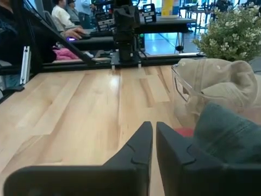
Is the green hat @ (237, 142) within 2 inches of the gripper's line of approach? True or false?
False

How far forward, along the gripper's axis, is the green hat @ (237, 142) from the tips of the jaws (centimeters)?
4.7 centimeters more.

